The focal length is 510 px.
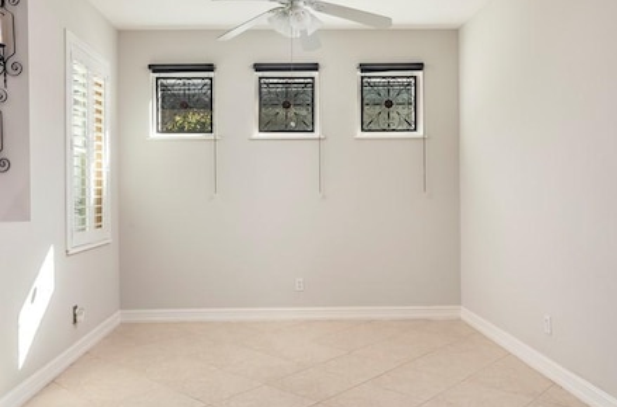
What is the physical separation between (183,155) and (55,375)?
237 cm

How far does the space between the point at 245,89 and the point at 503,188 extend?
8.57 ft

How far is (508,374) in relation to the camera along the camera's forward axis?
3724 mm

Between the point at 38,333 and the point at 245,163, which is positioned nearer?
the point at 38,333

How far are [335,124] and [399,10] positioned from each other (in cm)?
122

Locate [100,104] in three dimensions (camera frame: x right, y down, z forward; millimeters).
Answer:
(-1876, -893, 4524)

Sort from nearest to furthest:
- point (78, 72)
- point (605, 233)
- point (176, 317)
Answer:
point (605, 233) < point (78, 72) < point (176, 317)

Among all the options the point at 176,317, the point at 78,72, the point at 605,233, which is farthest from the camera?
the point at 176,317

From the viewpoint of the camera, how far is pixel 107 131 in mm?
4704

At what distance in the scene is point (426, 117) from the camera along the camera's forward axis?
17.3 ft

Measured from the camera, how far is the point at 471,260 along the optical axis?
506cm

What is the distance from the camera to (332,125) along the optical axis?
5.22 metres

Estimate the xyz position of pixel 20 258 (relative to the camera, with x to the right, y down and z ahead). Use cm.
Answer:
(-176, 34, 306)

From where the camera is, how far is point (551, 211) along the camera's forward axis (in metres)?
3.59

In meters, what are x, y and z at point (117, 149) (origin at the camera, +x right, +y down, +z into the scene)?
(-1.91, -0.54, 5.03)

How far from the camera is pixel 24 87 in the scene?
3158mm

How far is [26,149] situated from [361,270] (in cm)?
330

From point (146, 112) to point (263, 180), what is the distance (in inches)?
53.5

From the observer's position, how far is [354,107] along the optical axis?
523 cm

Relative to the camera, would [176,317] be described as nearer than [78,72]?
No

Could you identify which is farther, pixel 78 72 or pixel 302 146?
pixel 302 146

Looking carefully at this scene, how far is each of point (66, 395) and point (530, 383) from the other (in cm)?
304

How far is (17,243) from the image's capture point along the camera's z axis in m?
3.03
